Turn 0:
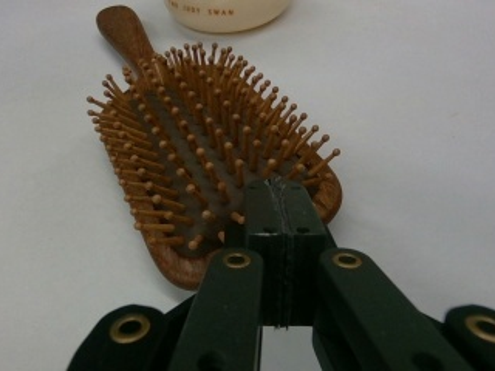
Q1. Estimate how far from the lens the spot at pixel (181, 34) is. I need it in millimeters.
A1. 255

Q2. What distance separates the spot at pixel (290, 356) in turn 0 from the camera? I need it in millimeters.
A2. 116

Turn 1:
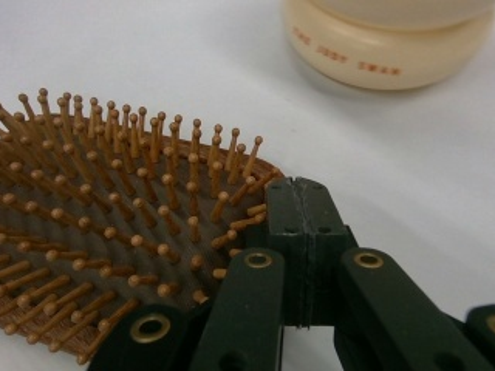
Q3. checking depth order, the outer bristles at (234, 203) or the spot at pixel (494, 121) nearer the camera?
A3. outer bristles at (234, 203)

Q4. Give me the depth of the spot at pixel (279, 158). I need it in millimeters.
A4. 149

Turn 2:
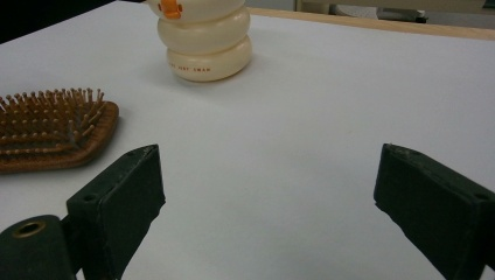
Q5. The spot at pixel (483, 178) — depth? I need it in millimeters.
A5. 168

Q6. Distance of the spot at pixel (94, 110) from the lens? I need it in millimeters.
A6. 227

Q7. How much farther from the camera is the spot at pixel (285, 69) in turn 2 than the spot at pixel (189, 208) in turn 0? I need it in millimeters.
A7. 181

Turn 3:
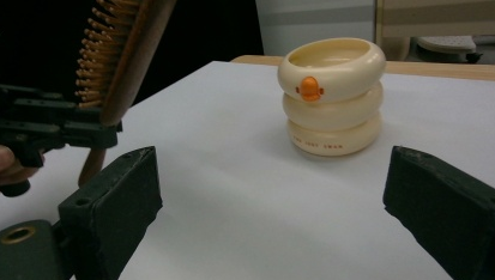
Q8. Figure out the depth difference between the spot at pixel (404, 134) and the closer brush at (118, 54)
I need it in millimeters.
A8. 96

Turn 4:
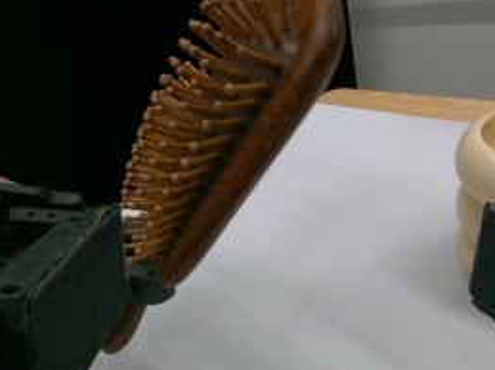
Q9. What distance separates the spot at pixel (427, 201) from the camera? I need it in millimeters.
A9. 347

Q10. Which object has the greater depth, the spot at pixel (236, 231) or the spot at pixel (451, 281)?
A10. spot at pixel (236, 231)

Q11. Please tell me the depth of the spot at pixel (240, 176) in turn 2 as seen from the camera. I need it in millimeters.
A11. 189

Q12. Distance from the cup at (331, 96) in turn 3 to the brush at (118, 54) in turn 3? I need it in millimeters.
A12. 172

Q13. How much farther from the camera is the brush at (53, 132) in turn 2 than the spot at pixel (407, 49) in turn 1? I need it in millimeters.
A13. 68

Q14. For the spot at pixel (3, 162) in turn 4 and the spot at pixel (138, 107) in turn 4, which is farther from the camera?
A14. spot at pixel (138, 107) in turn 4

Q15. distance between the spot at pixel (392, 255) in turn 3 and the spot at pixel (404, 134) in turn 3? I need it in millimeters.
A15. 146

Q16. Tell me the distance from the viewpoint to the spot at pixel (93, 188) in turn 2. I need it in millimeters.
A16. 66

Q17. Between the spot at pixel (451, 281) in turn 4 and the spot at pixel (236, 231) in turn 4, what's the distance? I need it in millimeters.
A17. 192

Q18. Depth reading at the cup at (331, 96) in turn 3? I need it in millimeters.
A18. 229

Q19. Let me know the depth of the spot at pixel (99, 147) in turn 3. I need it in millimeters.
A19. 236

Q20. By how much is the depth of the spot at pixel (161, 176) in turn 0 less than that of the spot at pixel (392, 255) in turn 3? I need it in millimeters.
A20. 60

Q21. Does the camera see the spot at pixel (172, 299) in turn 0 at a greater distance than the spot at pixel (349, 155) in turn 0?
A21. no

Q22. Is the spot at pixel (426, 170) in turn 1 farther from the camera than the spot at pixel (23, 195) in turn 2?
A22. no

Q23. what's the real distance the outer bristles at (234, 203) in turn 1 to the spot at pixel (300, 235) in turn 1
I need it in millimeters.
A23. 33

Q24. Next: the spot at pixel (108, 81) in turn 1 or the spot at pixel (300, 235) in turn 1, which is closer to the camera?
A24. spot at pixel (300, 235) in turn 1

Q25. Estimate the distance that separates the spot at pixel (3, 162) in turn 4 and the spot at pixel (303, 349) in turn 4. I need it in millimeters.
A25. 1139

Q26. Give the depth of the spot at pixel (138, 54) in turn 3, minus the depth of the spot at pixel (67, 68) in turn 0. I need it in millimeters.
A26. -67

